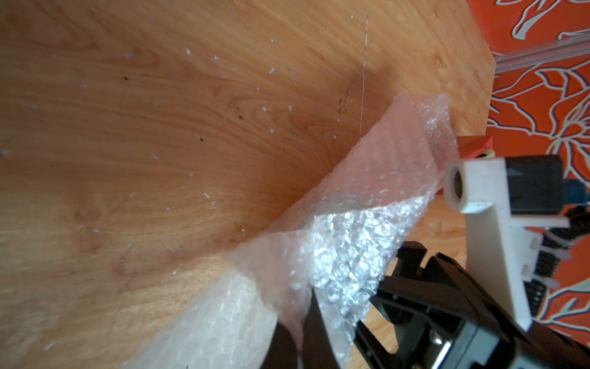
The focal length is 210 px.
Which of these is closer to the viewer: the spot at <323, 104> or the spot at <146, 151>?
A. the spot at <146, 151> B. the spot at <323, 104>
A
The spot at <454, 41> vs the spot at <266, 146>: is the first one nearer the camera?
A. Yes B. No
B
I'm wondering how far the spot at <189, 212> is from the spot at <436, 29>.
A. 45.8 cm B. 24.9 cm
A
Where along the depth axis is the spot at <190, 94>, counting from the camera?
A. 8.1 cm B. 44.9 cm C. 25.4 cm D. 14.3 cm
D
dist the spot at <266, 146> to the spot at <323, 104>?
A. 12.9 cm B. 8.0 cm
B
